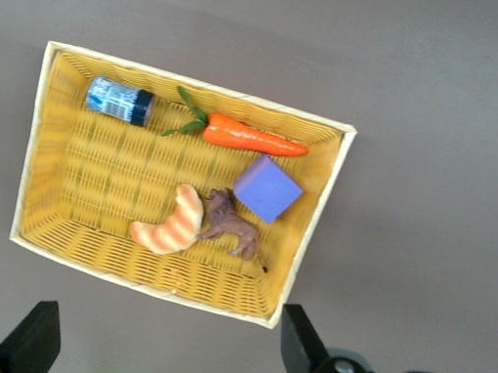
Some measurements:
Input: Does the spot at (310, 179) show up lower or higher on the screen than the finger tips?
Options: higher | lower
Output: higher
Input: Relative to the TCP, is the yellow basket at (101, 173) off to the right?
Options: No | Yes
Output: No
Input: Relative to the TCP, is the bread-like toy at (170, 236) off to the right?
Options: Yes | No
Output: No
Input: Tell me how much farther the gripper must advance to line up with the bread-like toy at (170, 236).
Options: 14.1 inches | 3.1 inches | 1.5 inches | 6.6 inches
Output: 14.1 inches
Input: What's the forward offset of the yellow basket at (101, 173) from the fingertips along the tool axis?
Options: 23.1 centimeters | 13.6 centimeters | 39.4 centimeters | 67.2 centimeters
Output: 39.4 centimeters
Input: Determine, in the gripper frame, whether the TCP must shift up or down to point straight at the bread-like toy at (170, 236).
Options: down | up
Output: down
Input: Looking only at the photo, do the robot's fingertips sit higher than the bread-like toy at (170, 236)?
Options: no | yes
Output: no
